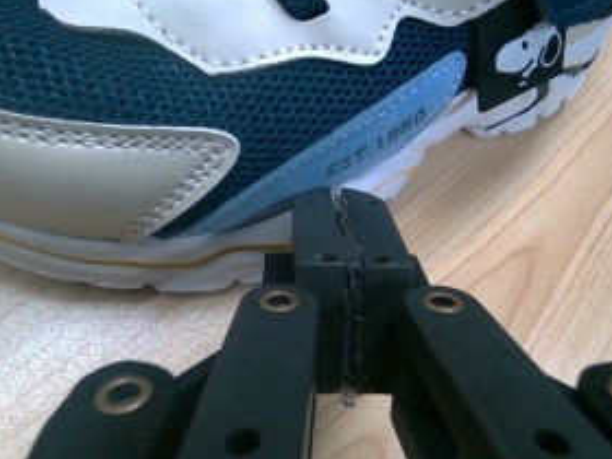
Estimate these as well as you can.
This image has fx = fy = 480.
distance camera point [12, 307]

Roughly 10.1 centimeters.

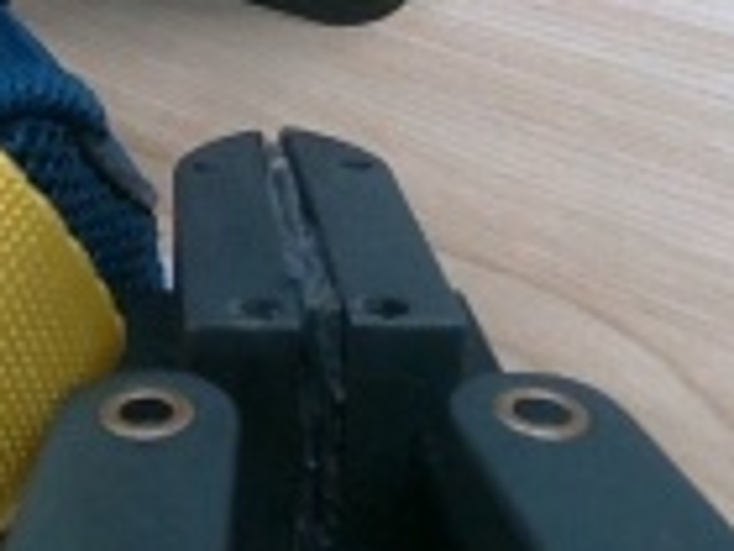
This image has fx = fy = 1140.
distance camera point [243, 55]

Roughly 23.9 centimeters.

